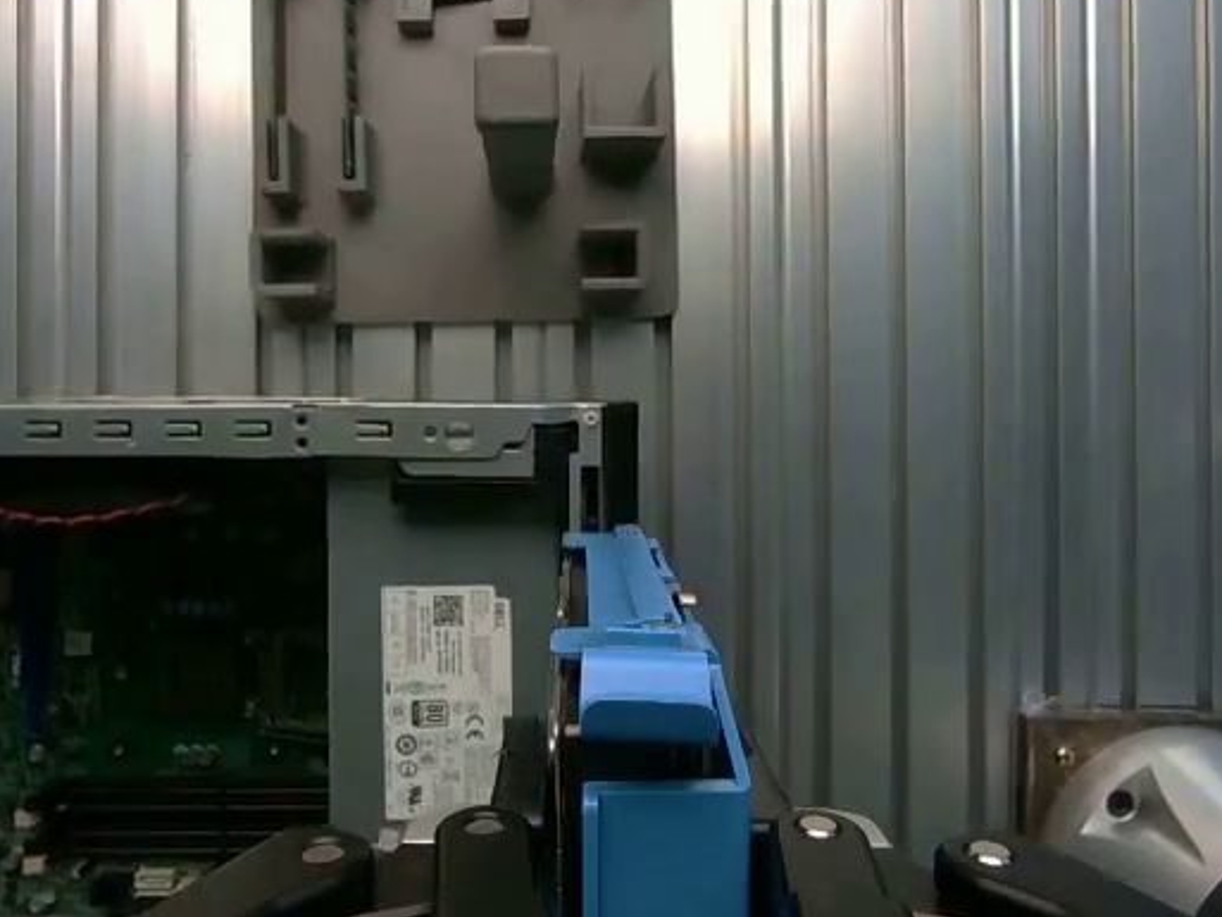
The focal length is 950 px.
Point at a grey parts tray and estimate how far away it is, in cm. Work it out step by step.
Pixel: (460, 220)
Opposite edges: (257, 101), (671, 92)
Apparent size = √((671 − 257)² + (101 − 92)²) = 414 px
True size ≈ 19.9 cm
Depth = focal length × true size / apparent size = 950 × 19.9 / 414 = 45.7 cm
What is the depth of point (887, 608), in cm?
47.3
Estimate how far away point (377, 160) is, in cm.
46.1
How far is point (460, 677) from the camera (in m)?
0.310
